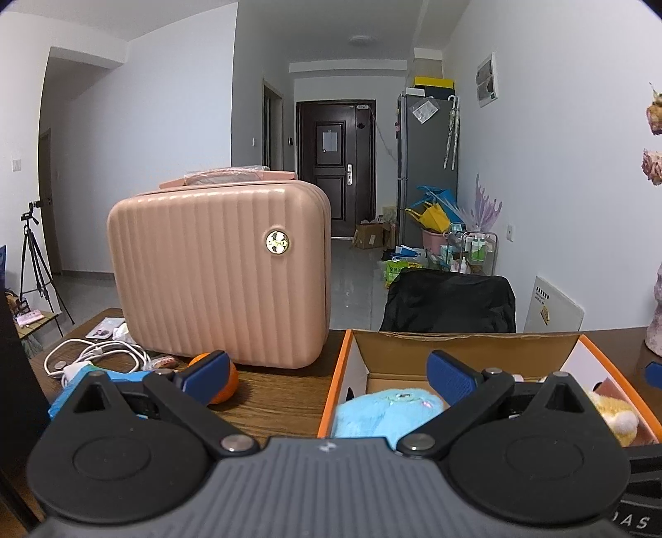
In this picture, how far from the camera is the point at (293,215)? Give it in metres. Answer: about 0.32 metres
So how far away from us is the point at (172,201) in this picture? Give it in metres. Answer: about 0.33 metres
Between the point at (237,122) and the point at (357,91), what's closest to the camera? Answer: the point at (237,122)
distance from the point at (237,122) to the point at (172,201)? Give it in metres. Answer: about 2.54 metres
